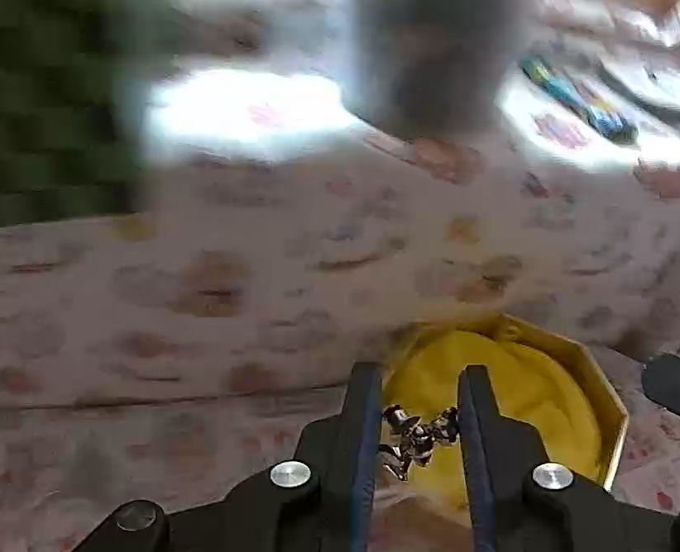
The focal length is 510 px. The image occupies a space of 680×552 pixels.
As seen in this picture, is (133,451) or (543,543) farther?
(133,451)

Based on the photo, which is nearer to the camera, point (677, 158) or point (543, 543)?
point (543, 543)

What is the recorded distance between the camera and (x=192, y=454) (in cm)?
23.7

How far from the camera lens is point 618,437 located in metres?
0.205

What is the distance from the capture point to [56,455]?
0.223 metres

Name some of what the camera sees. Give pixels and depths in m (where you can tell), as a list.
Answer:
- small silver charm (416, 438)
- gold hexagonal box (610, 424): 0.220 m

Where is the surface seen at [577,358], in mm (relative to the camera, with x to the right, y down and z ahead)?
(125, 46, 248)

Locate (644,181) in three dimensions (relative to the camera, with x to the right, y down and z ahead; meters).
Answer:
(0.144, -0.045, 0.209)

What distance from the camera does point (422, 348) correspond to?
257 mm

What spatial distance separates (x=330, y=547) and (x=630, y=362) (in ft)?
1.016

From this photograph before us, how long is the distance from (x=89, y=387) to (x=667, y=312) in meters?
0.356

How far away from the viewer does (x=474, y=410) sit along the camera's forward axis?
0.323 ft

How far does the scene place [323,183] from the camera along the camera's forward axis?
0.183m

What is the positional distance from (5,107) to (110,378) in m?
0.158

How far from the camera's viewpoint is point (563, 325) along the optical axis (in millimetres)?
291

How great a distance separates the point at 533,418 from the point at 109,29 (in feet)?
0.795

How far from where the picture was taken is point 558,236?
21.9cm

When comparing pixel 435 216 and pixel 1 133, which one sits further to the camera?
pixel 435 216
